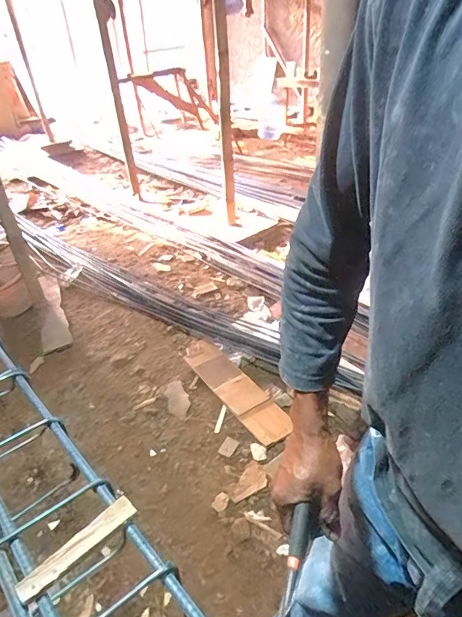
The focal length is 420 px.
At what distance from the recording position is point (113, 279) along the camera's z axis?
2.33m

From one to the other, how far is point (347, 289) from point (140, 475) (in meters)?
1.14

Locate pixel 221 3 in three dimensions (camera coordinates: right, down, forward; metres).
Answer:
(-0.049, -1.586, 2.202)

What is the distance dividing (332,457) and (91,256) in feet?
7.43

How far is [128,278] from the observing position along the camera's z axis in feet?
7.65

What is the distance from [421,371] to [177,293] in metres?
1.96

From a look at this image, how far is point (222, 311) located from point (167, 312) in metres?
0.27

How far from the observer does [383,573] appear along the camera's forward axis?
54.3cm

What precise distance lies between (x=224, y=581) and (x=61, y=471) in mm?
649

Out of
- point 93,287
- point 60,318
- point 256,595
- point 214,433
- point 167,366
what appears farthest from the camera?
point 93,287

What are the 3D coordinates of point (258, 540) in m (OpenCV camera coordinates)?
(0.077, 0.654, 1.195)

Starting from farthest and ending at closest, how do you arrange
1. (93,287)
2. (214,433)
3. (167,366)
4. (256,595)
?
(93,287)
(167,366)
(214,433)
(256,595)

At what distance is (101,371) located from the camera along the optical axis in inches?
68.62

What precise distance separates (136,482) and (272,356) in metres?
0.73

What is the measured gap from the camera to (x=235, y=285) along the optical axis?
2222mm

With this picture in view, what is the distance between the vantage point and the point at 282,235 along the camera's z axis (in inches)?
105.09

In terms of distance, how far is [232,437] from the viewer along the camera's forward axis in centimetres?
146.4

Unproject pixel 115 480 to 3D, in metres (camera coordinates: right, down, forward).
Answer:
(-0.370, 0.550, 1.355)

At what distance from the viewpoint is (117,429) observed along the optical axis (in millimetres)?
1512

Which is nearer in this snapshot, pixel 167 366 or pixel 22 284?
pixel 167 366

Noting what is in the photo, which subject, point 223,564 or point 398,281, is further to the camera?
point 223,564

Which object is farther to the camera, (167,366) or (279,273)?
(279,273)

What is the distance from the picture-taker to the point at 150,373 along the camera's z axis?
1.72m
